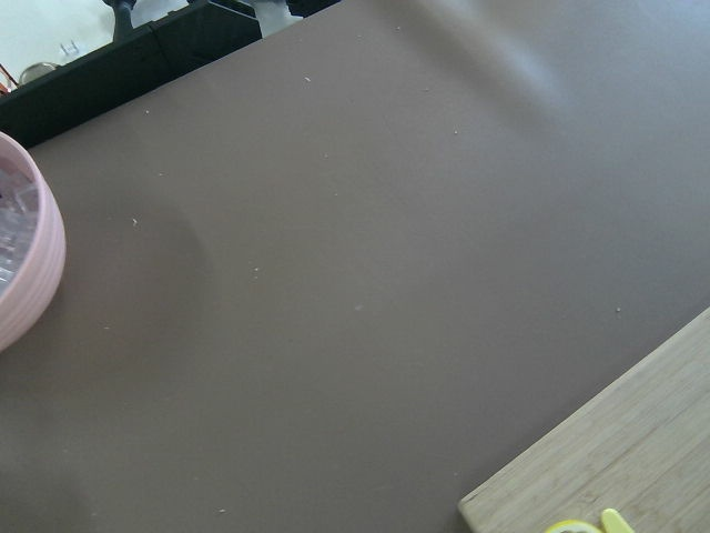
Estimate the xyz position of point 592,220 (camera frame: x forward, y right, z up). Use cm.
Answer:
(44.9, 20.6, 4.3)

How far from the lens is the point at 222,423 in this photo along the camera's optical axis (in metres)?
0.387

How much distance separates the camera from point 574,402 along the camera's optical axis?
38.7cm

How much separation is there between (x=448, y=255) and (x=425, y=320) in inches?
2.41

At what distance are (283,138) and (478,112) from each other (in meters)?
0.189

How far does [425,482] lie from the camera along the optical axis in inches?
14.45

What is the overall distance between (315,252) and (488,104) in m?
0.227

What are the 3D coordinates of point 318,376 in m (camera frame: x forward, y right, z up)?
(0.399, -0.028, -0.083)

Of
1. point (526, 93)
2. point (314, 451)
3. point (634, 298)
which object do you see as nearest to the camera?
point (314, 451)

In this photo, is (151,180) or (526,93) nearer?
(151,180)

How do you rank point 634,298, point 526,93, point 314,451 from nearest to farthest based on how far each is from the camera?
point 314,451 < point 634,298 < point 526,93

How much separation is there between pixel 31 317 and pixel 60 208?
136 millimetres

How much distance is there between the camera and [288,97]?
0.511 metres

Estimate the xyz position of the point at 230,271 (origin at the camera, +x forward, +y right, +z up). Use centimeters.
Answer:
(43.6, -10.6, -0.2)

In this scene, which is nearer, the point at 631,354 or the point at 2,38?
the point at 631,354

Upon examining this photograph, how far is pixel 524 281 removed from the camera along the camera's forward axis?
1.401 ft

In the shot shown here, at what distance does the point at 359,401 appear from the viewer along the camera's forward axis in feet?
1.283

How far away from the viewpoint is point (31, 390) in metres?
0.400

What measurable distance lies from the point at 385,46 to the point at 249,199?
222 mm

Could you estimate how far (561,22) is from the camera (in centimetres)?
54.3

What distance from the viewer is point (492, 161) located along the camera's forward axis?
0.475 m

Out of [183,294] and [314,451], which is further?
[183,294]

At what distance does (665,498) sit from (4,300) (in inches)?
17.94
